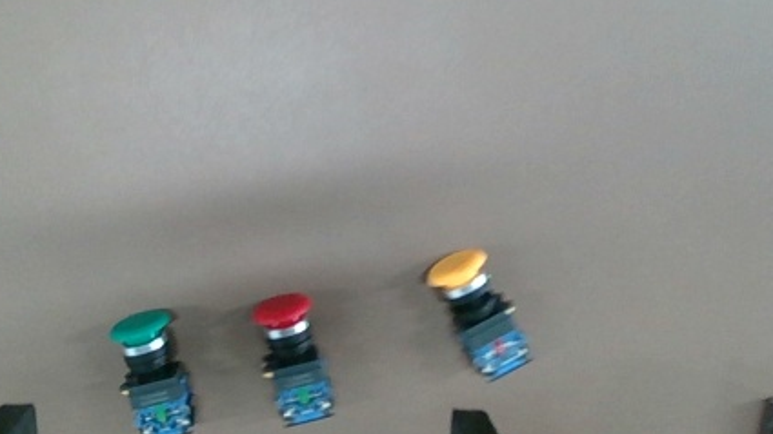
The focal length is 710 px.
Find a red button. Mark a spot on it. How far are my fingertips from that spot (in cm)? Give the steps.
Where the fingertips would meet: pixel (250, 427), depth ≈ 16.4 cm
Red button: pixel (286, 309), depth ≈ 44.9 cm
Forward = object depth - fingertip depth = 44.9 - 16.4 = 28.5 cm
Right of the fingertips ≈ 0.4 cm
Down from the fingertips ≈ 2.8 cm
Total distance = sqrt(forward^2 + right^2 + down^2) = sqrt(28.5^2 + 0.4^2 + 2.8^2) = 28.6 cm
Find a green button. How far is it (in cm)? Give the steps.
Position in the image: (137, 331)
Opposite edges: (115, 341), (170, 313)
Apparent size = sqrt((170 - 115)^2 + (341 - 313)^2) = 62 px
Actual size ≈ 3.8 cm
Distance from the camera = focal length * actual size / apparent size = 710 * 3.8 / 62 = 43.5 cm
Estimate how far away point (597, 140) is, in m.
0.474
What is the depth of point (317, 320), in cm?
47.3
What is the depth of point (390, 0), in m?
0.460
